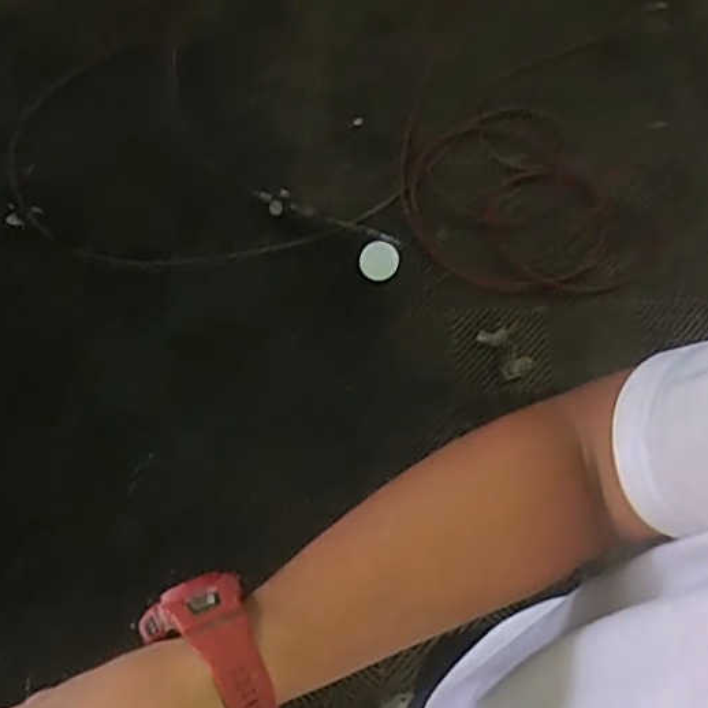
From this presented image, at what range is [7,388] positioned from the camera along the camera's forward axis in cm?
162.8

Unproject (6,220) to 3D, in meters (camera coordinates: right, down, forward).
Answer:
(-0.777, -0.290, 1.717)

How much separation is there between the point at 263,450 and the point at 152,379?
0.982 feet

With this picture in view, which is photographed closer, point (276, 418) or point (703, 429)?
point (703, 429)

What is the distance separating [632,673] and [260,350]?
54.36 inches

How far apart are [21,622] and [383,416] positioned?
918 millimetres

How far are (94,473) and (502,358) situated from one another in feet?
3.06

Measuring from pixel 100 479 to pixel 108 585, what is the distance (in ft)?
0.83

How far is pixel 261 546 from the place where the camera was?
181.2 centimetres

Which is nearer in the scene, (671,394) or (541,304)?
(671,394)

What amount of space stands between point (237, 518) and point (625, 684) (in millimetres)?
1545

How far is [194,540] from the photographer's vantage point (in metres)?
1.74

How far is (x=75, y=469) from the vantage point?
1.66 meters

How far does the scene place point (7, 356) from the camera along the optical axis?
1626mm

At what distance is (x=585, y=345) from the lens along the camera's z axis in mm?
1673

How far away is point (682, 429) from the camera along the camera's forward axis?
32.0cm

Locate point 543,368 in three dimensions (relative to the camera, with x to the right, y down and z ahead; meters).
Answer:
(0.397, 0.038, 1.651)

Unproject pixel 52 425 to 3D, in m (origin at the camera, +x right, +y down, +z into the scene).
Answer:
(-0.667, 0.162, 1.647)

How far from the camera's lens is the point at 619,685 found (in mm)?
306

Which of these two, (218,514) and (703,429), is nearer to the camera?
(703,429)

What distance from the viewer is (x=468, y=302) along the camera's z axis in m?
1.63
